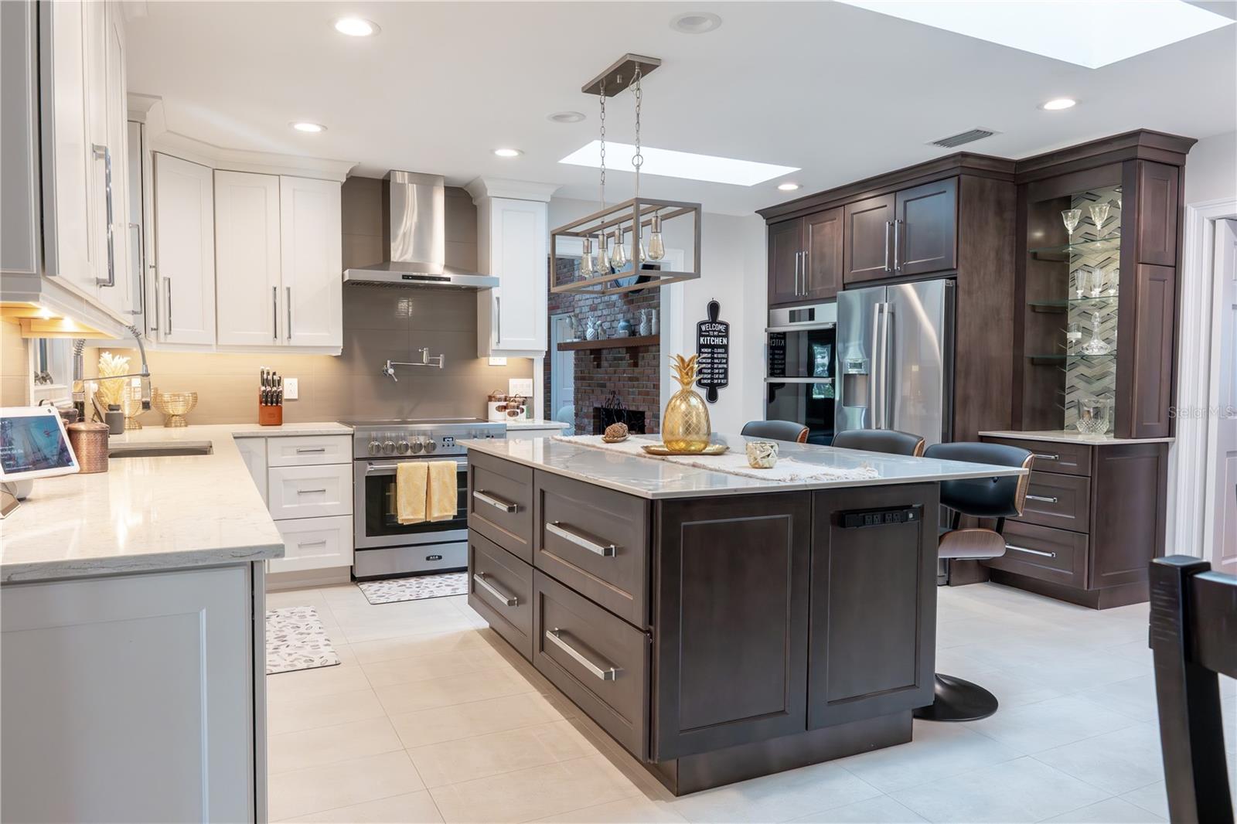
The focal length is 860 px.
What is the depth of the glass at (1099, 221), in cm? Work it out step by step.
Endpoints: (1095, 203), (1099, 237)
Actual size ≈ 20.0 cm
Size in the image = √((1099 − 1095)² + (237 − 203)²) = 34 px
Depth = focal length × actual size ÷ size in the image = 860 × 20.0 ÷ 34 = 505.9 cm
